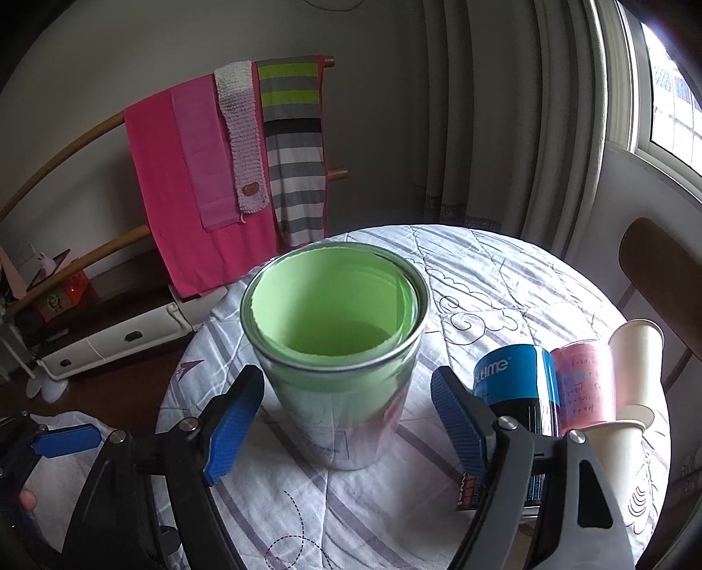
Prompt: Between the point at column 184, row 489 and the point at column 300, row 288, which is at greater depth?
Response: the point at column 300, row 288

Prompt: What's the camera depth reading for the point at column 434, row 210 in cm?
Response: 114.4 centimeters

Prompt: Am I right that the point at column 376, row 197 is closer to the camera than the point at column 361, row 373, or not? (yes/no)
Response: no

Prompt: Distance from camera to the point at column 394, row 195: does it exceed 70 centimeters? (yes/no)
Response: yes

